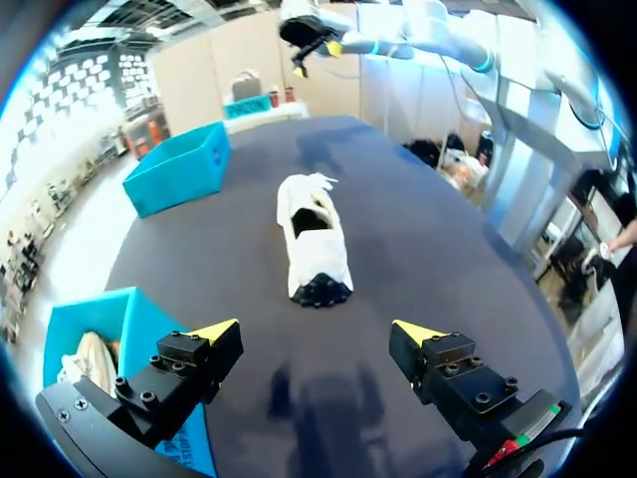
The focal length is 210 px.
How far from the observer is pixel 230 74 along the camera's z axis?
5.341ft

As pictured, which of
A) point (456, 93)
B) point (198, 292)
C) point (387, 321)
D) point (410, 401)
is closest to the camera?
point (410, 401)

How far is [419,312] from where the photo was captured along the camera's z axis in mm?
270

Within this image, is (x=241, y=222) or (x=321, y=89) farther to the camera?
(x=321, y=89)

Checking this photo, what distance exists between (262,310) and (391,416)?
23.1cm

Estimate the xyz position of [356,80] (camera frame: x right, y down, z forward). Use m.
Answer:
(0.427, -1.757, 1.731)

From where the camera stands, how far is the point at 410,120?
2138 millimetres

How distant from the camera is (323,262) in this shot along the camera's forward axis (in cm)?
23.1

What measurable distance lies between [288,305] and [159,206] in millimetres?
511

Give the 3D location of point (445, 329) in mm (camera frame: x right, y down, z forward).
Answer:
(185, 123, 245)

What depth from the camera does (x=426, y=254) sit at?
341 mm

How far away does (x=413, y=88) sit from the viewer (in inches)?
70.85

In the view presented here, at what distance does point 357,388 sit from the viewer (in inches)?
8.14

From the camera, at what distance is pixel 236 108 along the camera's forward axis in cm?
145.5

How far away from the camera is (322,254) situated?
226mm

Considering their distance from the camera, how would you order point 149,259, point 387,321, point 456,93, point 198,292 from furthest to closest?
point 456,93, point 149,259, point 198,292, point 387,321

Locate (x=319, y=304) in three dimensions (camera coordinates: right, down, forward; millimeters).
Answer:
(4, 84, 285)

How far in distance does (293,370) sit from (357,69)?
98.19 inches

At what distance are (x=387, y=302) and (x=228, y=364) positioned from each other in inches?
9.90

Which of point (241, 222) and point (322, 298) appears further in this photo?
point (241, 222)

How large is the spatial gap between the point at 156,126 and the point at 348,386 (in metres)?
4.59

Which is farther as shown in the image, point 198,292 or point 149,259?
point 149,259

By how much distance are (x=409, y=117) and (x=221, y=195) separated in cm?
256.9
